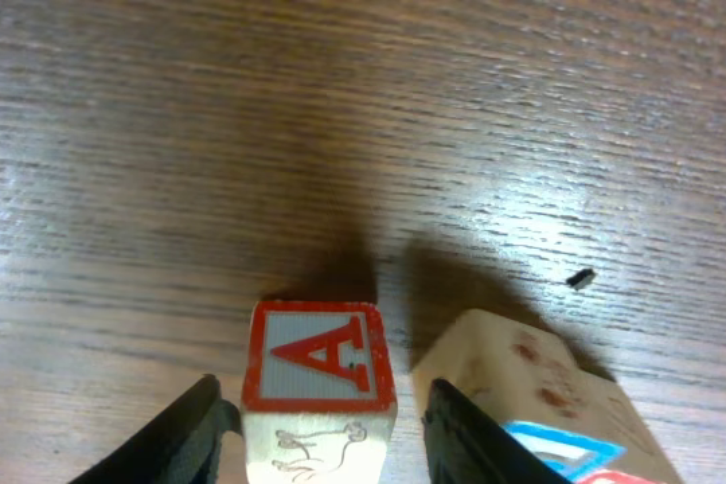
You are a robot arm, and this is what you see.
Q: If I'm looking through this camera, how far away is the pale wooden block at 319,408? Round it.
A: 3 in
